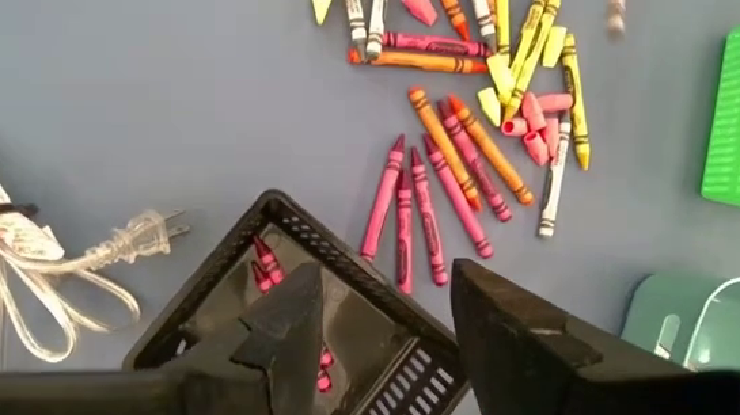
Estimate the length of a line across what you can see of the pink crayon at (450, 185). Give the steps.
Physical span ≈ 9.2 cm
Endpoints: (424, 134), (488, 257)
Span in pixels = sqrt((488 - 424)^2 + (257 - 134)^2) = 139 px
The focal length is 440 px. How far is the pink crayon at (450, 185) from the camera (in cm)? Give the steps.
Depth = focal length * physical span / span in pixels = 440 * 9.2 / 139 = 29.1 cm
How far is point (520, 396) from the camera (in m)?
0.07
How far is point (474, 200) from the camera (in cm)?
29.0
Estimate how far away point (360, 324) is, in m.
0.28
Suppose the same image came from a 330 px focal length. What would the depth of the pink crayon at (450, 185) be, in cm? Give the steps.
Depth = focal length * physical span / span in pixels = 330 * 9.2 / 139 = 21.8 cm
